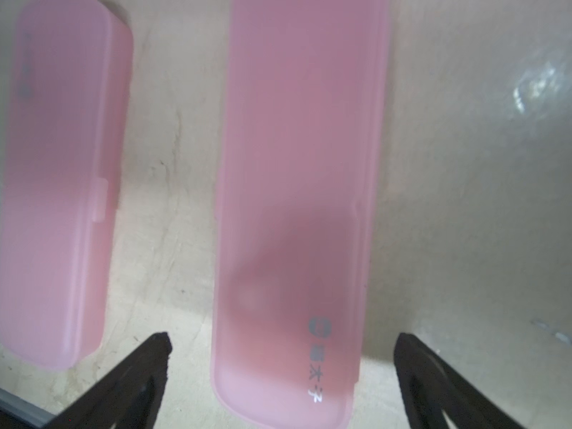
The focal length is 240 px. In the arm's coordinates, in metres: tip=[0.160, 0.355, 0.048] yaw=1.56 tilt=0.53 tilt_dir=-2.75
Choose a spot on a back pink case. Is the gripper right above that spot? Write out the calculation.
Back pink case: pixel (72, 42)
Going straight down, the gripper lands at: (298, 316)
Offset right in the picture: about -0.133 m
Offset up in the picture: about 0.147 m
Picture right, in the arm's axes = (cos(yaw), sin(yaw)) = (cos(1.56), sin(1.56)) = (0.011, 1.000)
Picture up, in the arm's axes = (-sin(yaw), cos(yaw)) = (-1.000, 0.011)
Move = offset right * picture right + offset up * picture up = -0.133 * (0.011, 1.000) + 0.147 * (-1.000, 0.011) = (-0.148, -0.131) m
Target = tip + move = (0.160, 0.355) + (-0.148, -0.131) = (0.012, 0.224) m
Distance to move = sqrt((-0.148)^2 + (-0.131)^2) = 0.198 m
Lined up (within 0.02 m)? 0.198 >= 0.02, so no
